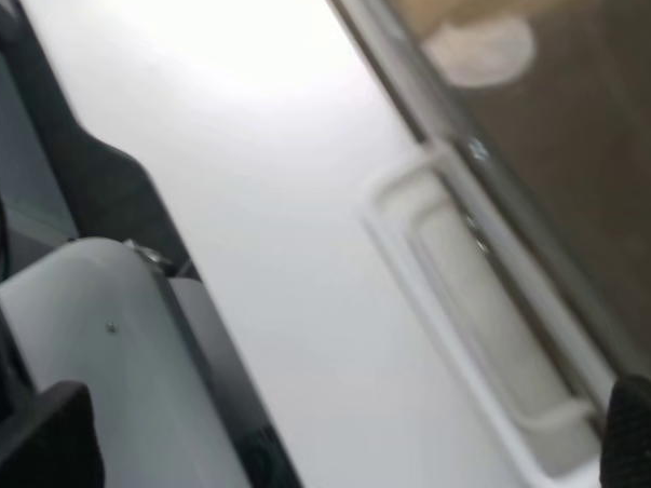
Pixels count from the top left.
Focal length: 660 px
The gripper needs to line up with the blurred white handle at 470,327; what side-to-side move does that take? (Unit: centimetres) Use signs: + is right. 7.3
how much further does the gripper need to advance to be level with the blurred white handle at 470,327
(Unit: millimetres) 184
